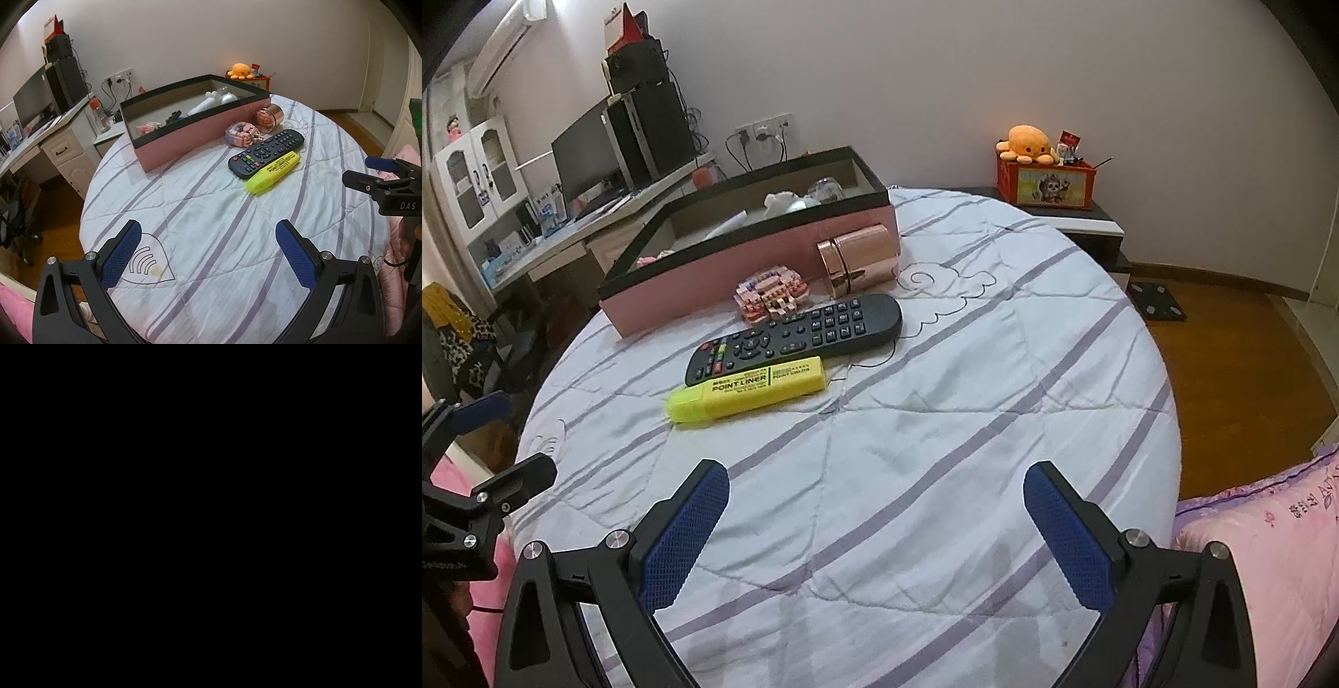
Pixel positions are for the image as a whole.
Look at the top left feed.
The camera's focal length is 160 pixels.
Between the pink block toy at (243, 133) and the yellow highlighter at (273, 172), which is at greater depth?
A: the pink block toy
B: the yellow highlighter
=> A: the pink block toy
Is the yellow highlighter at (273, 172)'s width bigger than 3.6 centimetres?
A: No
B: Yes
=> A: No
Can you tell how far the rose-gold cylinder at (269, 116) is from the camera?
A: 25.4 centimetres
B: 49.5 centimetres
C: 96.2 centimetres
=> A: 25.4 centimetres
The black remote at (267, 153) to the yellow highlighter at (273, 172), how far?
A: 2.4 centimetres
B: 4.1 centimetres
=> B: 4.1 centimetres
